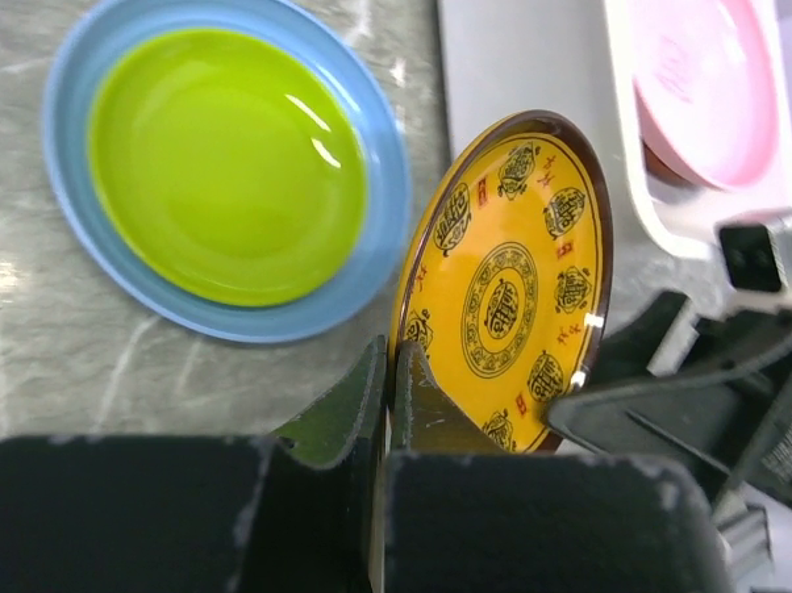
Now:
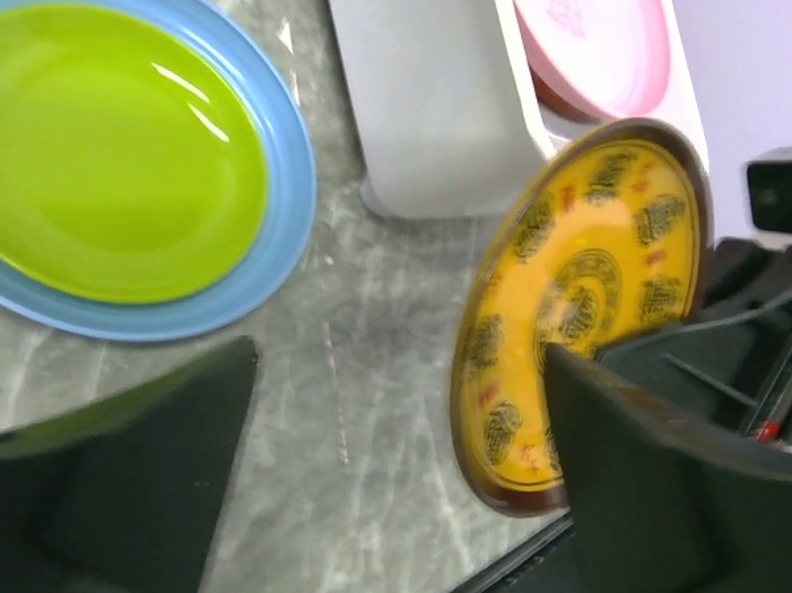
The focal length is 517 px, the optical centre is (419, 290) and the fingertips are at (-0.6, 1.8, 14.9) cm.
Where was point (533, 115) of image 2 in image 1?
[638, 181]
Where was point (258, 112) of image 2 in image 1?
[367, 141]
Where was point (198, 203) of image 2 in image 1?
[301, 220]
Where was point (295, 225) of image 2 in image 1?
[383, 252]
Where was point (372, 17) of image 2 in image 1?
[484, 64]
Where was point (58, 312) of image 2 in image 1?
[167, 302]
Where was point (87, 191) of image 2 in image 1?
[208, 195]
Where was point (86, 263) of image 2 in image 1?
[196, 261]
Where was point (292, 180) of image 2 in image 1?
[387, 209]
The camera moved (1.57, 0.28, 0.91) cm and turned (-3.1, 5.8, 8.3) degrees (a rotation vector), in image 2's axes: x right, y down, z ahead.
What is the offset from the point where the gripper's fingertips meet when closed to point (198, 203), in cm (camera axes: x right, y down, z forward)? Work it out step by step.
Same point in image 1: (301, 220)
Lens distortion: small
Without the rotation = (301, 220) rotated by (3.1, -5.8, -8.3) degrees = (232, 211)
Parallax in x = 232 - 198 = 34 px
Pixels from centre = 232 - 419 = -187 px
Depth = (focal length * move right - pixels from centre * move ahead) / parallax = (517 * 1.57 - (-187) * 0.91) / 34 = (811.69 - (-170.17)) / 34 = 981.86 / 34 = 28.9 cm
Right of the camera ~ -12.5 cm
Down from the camera ~ -4.9 cm
From the fingertips = (right, down, depth) - fingertips = (-12.5, -4.9, 28.9) - (-0.6, 1.8, 14.9) = (-11.9, -6.7, 14.0) cm
Between the fingers? no
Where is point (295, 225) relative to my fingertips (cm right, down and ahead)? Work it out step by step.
Same point in image 1: (383, 252)
Lens distortion: small
Without the rotation = (383, 252) rotated by (3.1, -5.8, -8.3) degrees = (322, 233)
Parallax in x = 322 - 295 = 27 px
Pixels from centre = 322 - 419 = -97 px
Depth = (focal length * move right - pixels from centre * move ahead) / parallax = (517 * 1.57 - (-97) * 0.91) / 27 = (811.69 - (-88.27)) / 27 = 899.96 / 27 = 33.3 cm
Right of the camera = (x - centre x) * depth / focal length = (295 - 419) * 33.3 / 517 = -8.0 cm
Down from the camera = (y - centre y) * depth / focal length = (225 - 290) * 33.3 / 517 = -4.2 cm
From the fingertips = (right, down, depth) - fingertips = (-8.0, -4.2, 33.3) - (-0.6, 1.8, 14.9) = (-7.4, -6.0, 18.4) cm
Between the fingers? no
